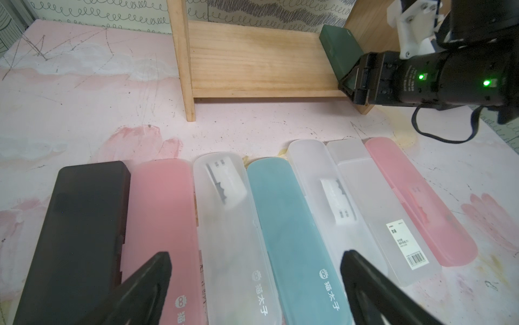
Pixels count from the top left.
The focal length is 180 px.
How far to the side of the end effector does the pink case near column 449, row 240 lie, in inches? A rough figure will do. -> right 12 in
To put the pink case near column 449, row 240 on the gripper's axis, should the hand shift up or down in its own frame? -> down
